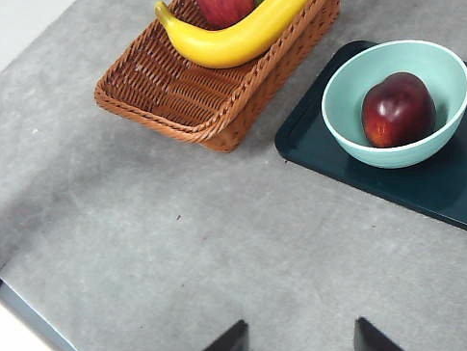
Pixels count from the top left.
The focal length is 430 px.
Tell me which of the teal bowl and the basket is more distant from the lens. basket
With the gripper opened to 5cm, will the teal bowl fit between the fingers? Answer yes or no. no
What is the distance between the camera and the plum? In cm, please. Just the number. 35.0
